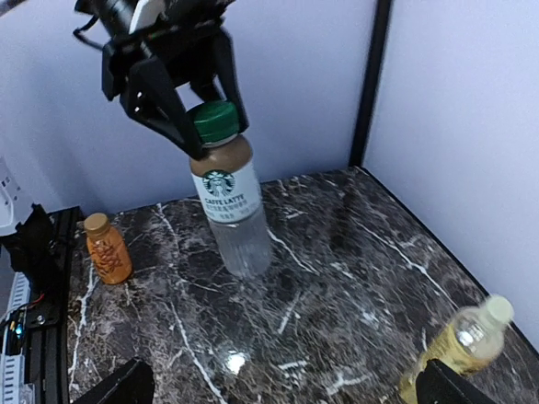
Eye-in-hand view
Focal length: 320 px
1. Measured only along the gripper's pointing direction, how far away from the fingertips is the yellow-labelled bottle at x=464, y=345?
approx. 11.3 centimeters
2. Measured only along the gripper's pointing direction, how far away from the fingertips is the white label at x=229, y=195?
approx. 16.7 centimeters
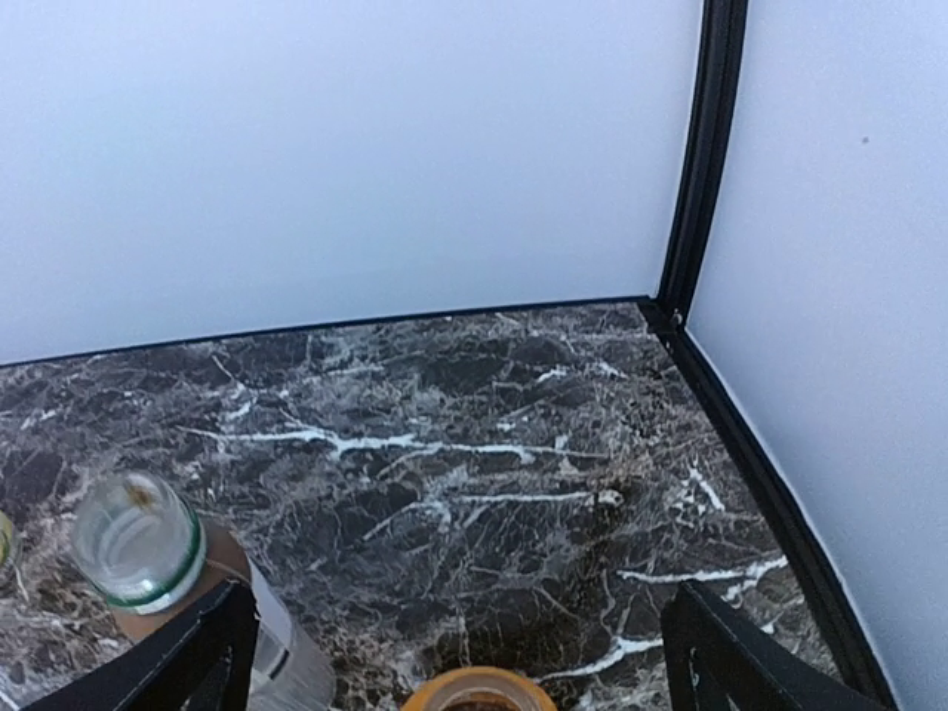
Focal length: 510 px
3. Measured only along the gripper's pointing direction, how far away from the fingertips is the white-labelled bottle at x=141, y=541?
approx. 1.9 centimeters
